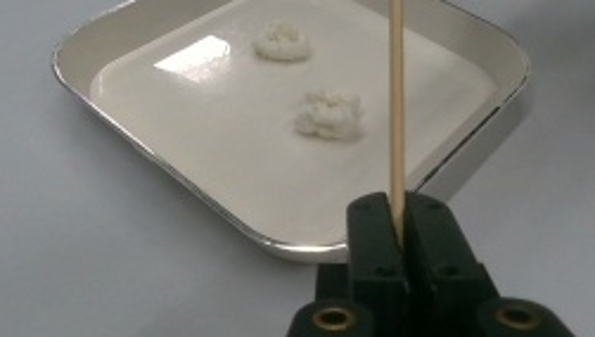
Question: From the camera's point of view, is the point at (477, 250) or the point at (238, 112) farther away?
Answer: point at (238, 112)

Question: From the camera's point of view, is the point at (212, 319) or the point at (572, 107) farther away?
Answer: point at (572, 107)

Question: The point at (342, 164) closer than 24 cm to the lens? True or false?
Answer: true

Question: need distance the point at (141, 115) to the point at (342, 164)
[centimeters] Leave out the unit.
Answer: 8.2

